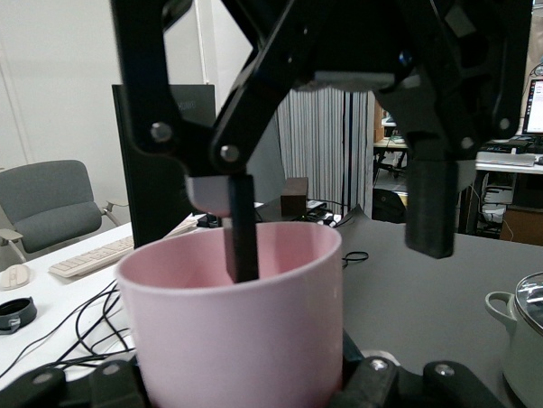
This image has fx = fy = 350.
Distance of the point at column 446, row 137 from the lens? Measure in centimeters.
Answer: about 13.8 centimeters
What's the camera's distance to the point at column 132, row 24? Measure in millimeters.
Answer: about 98 millimeters
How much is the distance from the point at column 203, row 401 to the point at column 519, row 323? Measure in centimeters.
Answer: about 52.3 centimeters
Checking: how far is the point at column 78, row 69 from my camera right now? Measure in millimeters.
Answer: about 2127 millimeters
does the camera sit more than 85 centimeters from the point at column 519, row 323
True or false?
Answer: false
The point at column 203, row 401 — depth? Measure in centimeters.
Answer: about 8.9 centimeters
